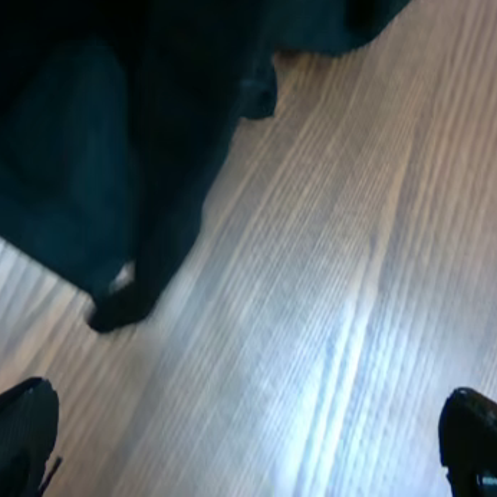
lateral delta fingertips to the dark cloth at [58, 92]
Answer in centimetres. 10.2 cm left
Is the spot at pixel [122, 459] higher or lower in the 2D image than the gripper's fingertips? lower
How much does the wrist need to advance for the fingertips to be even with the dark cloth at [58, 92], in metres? around 0.183 m
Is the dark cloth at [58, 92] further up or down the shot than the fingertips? up
